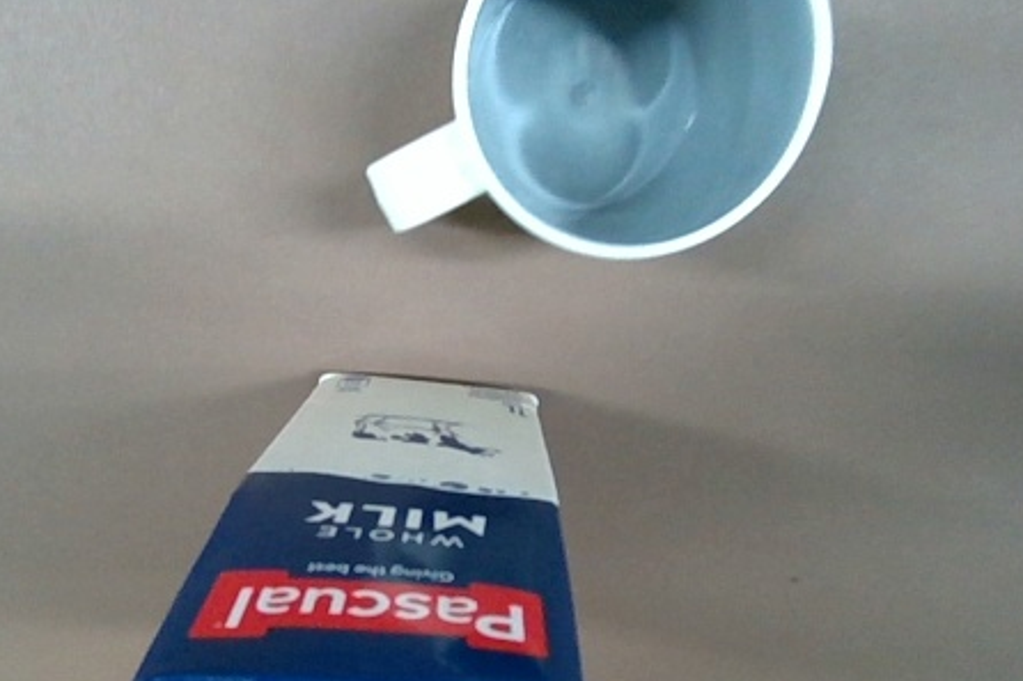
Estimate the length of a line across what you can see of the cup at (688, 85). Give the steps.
Physical size ≈ 8.4 cm
Opposite edges: (453, 85), (826, 85)
Size in pixels = 826 − 453 = 373 px
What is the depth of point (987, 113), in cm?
27.8
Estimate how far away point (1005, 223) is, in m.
0.289
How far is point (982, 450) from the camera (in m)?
0.316
